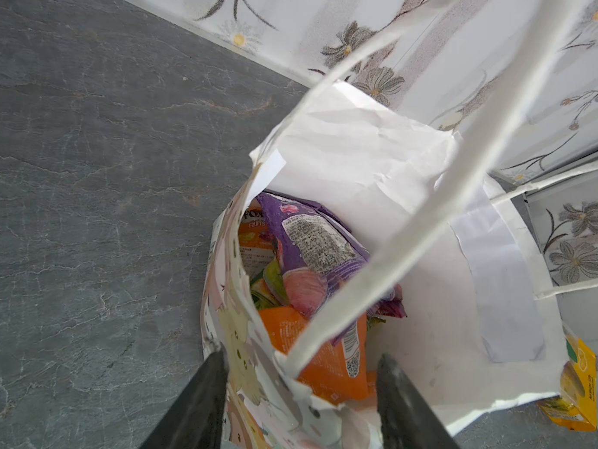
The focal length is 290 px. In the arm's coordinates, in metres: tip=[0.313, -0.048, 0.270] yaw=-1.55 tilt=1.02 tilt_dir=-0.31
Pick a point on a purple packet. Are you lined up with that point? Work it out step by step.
Purple packet: at (309, 240)
Spot straight below the gripper: (253, 366)
Error right in the picture ≈ 0.064 m
Error up in the picture ≈ 0.084 m
Picture right, in the arm's axes = (cos(yaw), sin(yaw)) = (cos(-1.55), sin(-1.55)) = (0.021, -1.000)
Picture up, in the arm's axes = (-sin(yaw), cos(yaw)) = (1.000, 0.021)
Move = error right × picture right + error up × picture up = 0.064 × (0.021, -1.000) + 0.084 × (1.000, 0.021) = (0.085, -0.062) m
New position = tip + move = (0.313, -0.048) + (0.085, -0.062) = (0.398, -0.110) m
Distance to move = √(0.085² + (-0.062)²) = 0.105 m
Lined up (within 0.02 m)? 0.105 ≥ 0.02, so no
